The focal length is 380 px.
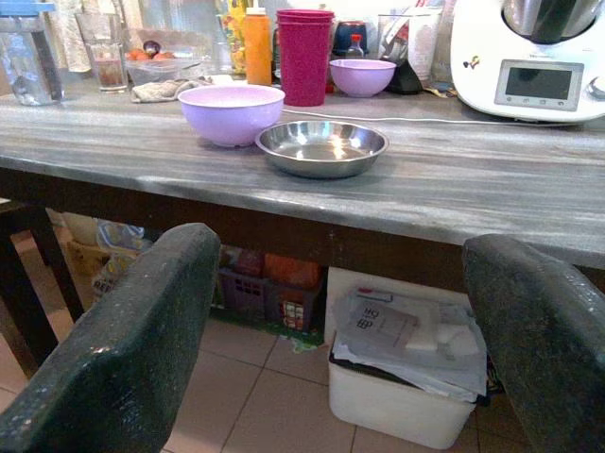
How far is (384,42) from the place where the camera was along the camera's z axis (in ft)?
2.853

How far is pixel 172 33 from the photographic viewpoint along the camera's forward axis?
3.123 feet

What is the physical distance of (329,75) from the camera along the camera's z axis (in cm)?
82.0

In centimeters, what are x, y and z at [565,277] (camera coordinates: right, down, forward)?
(4.9, 1.1, 7.2)

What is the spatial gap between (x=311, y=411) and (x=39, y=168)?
0.794 metres

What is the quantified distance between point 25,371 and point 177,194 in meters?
0.754

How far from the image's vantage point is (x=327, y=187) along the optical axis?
409mm

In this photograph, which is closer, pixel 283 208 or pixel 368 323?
pixel 283 208

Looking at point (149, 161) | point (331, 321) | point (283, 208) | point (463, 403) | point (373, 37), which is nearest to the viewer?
point (283, 208)

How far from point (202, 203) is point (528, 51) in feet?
1.950

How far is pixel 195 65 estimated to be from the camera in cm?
82.4

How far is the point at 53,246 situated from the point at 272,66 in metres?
0.752

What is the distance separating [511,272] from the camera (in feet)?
0.261

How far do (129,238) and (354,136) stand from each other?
2.484ft

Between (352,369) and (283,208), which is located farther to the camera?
(352,369)

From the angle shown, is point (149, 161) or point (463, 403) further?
point (463, 403)

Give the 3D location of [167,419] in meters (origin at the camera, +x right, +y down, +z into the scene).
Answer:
(-0.026, 0.037, 0.071)

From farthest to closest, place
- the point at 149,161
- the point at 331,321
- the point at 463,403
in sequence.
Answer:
the point at 331,321 → the point at 463,403 → the point at 149,161

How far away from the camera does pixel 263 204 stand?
15.38 inches

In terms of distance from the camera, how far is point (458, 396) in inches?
28.66

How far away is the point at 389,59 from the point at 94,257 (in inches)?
42.05

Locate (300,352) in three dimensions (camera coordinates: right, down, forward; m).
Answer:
(-0.013, 0.380, 1.090)

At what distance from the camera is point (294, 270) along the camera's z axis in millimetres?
1052
